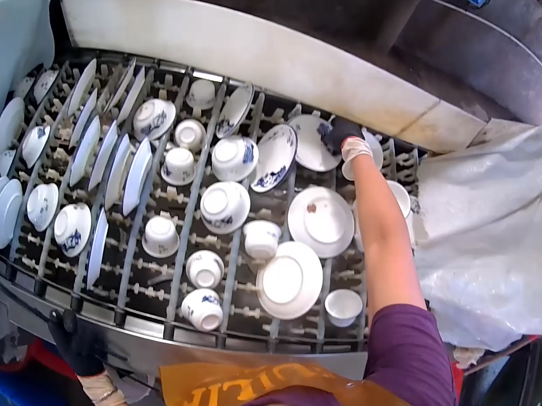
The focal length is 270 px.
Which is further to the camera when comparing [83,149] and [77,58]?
[77,58]

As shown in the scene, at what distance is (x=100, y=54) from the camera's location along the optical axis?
1.921 ft

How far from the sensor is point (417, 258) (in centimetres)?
60.7

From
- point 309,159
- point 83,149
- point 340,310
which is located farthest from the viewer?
point 309,159

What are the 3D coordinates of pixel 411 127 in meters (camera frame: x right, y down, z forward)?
(0.380, -0.206, 0.644)

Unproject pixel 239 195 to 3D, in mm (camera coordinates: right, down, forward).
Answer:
(-62, -14, 529)

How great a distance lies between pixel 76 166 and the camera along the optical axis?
40.9 centimetres

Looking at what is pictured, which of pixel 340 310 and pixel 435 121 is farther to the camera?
pixel 435 121

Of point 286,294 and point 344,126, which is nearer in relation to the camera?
point 286,294

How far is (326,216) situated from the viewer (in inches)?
22.41

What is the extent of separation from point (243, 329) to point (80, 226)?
0.596m

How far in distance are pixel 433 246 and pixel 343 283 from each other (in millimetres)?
253

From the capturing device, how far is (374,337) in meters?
0.262

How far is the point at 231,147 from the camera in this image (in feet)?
1.831

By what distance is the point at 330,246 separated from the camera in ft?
1.812

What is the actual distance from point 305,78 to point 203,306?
52.8 centimetres

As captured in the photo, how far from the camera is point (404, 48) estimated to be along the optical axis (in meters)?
2.045

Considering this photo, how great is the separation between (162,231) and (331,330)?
1.865ft

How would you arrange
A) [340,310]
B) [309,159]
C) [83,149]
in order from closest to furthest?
[83,149]
[340,310]
[309,159]

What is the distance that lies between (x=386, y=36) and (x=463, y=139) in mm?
2067

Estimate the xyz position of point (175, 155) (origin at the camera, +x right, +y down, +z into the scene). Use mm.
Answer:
(-202, -100, 540)

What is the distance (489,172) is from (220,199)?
74.1cm

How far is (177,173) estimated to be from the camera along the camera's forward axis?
1.790 feet
